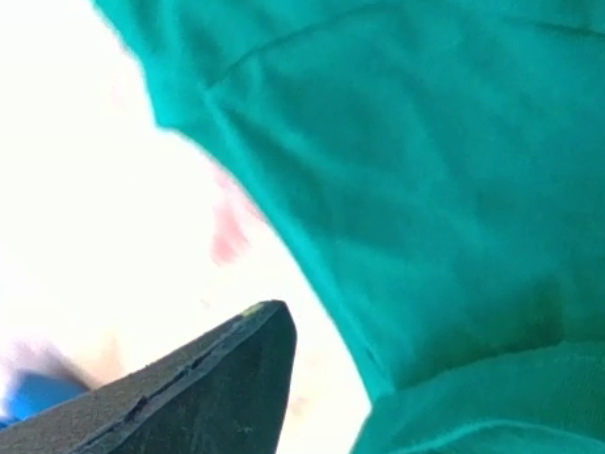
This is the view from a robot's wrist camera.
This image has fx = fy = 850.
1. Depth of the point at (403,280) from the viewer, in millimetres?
The camera is separated from the point at (403,280) by 170mm.
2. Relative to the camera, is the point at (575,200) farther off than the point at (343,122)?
No.
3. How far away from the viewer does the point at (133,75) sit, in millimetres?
The distance between the camera and the point at (133,75) comes out to 225mm.
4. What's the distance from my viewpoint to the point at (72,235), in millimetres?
The point at (72,235) has a depth from the camera of 292mm.
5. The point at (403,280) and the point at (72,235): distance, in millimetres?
The straight-line distance between the point at (403,280) and the point at (72,235) is 151mm.
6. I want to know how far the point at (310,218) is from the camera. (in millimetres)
Seen from the camera, the point at (310,218) lies at a depth of 179mm.
